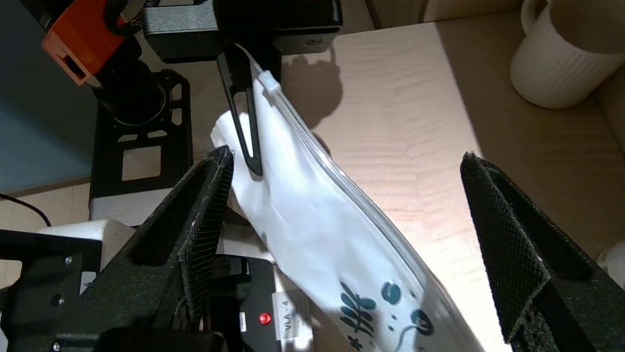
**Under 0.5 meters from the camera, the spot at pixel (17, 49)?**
no

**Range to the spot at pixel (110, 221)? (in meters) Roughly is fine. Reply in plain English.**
The depth of the spot at pixel (110, 221) is 0.32 meters.

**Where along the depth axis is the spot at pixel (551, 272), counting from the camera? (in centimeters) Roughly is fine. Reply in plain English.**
Along the camera's viewing axis, the spot at pixel (551, 272) is 7 centimeters out.

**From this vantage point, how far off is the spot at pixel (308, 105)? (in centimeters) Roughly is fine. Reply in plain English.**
The spot at pixel (308, 105) has a depth from the camera of 44 centimeters.

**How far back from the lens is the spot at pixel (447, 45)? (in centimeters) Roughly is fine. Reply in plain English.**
The spot at pixel (447, 45) sits 46 centimeters from the camera.

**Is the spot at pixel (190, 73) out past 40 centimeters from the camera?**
yes

